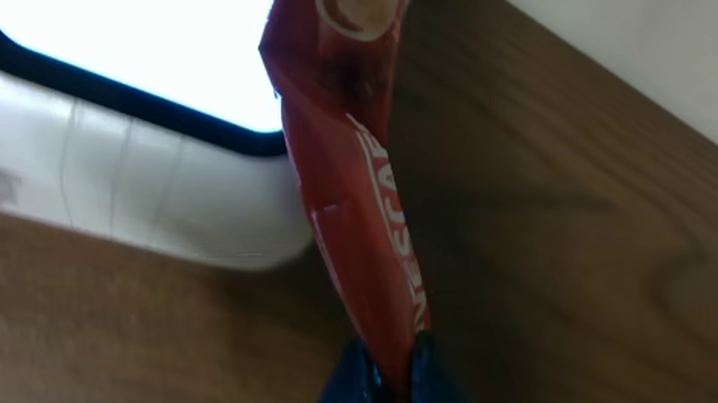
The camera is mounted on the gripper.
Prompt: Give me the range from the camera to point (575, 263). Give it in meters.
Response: 0.224 m.

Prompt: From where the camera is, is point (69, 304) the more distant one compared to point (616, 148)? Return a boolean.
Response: False

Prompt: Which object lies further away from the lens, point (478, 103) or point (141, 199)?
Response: Point (478, 103).

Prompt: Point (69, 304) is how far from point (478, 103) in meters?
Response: 0.165 m.

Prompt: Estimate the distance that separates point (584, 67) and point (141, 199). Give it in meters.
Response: 0.212 m.

